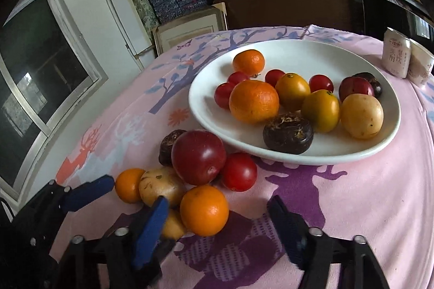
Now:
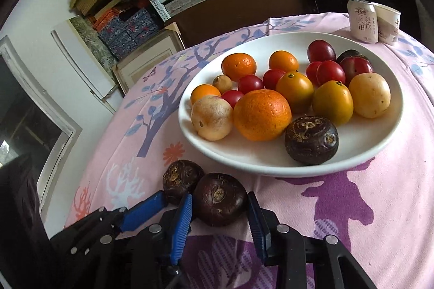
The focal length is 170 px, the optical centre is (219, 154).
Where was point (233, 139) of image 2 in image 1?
[227, 116]
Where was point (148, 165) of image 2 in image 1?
[155, 121]
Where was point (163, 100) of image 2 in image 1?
[187, 71]
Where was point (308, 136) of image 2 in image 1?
[281, 127]
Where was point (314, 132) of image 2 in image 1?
[287, 125]
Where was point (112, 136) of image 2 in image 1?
[134, 90]
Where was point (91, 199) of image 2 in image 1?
[98, 139]
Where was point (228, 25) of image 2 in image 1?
[274, 20]
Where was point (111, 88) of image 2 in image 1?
[146, 47]
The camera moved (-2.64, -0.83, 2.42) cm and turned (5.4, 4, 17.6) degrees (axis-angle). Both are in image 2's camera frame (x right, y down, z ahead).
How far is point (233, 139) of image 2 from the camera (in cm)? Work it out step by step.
Same point in image 1: (227, 116)
Lens distortion: small
Corrected for the turn = (227, 116) rotated by (-5.4, -4, -17.6) degrees = (206, 133)
Disparity in x = 206 - 233 = -27 px
Pixels from centre = 206 - 219 = -13 px
Depth = (focal length * move right - pixels from centre * move ahead) / disparity = (170 * (-2.64) - (-13) * 2.42) / (-27) = (-448.8 - (-31.46)) / (-27) = -417.34 / (-27) = 15.5 cm
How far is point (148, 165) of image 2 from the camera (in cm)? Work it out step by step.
Same point in image 1: (155, 121)
Lens distortion: too large to triangulate
Depth by eye: about 20.6 cm
